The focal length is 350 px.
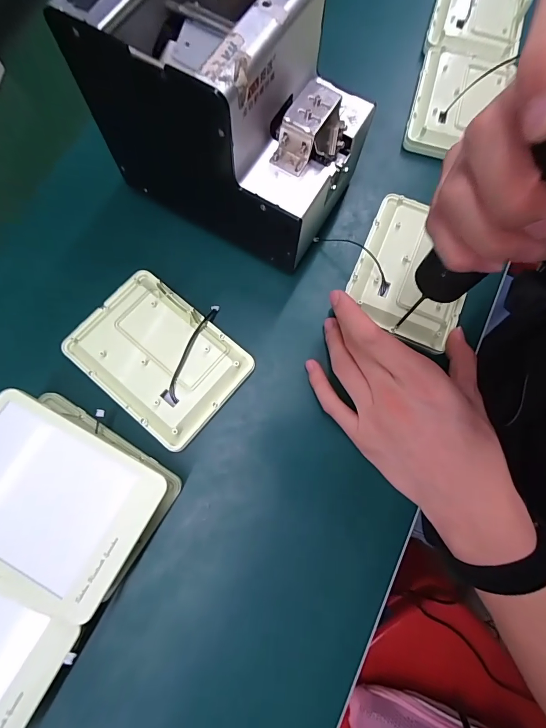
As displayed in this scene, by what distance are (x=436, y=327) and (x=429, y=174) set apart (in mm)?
182

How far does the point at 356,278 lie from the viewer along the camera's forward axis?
0.31 meters

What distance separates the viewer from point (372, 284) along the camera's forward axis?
0.31 meters

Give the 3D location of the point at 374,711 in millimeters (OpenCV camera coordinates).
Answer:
(128, 439, 439)

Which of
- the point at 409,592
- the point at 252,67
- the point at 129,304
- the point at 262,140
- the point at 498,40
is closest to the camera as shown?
the point at 252,67

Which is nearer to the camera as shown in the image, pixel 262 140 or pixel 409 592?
pixel 262 140

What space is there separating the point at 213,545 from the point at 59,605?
104 millimetres

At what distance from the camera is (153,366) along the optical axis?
0.931 feet

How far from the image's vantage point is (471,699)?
18.28 inches

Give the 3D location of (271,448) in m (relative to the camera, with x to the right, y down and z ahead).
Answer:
(-0.001, 0.070, 0.286)

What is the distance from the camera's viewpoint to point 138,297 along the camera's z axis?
0.30 m

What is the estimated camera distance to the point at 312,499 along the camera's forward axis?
0.28 metres

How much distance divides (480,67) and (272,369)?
0.39 metres

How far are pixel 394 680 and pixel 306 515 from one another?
14.97 inches

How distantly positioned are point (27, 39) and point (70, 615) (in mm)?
601

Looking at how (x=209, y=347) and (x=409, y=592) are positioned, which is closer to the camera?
(x=209, y=347)

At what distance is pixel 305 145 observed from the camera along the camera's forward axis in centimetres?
24.8

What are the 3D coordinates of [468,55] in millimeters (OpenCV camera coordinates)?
(212, -335, 379)

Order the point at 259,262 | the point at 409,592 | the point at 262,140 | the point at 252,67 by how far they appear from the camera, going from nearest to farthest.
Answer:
the point at 252,67
the point at 262,140
the point at 259,262
the point at 409,592

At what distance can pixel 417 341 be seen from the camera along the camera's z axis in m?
0.30

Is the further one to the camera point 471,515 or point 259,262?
point 259,262

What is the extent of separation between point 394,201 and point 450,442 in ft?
0.76

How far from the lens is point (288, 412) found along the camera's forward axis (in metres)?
0.29
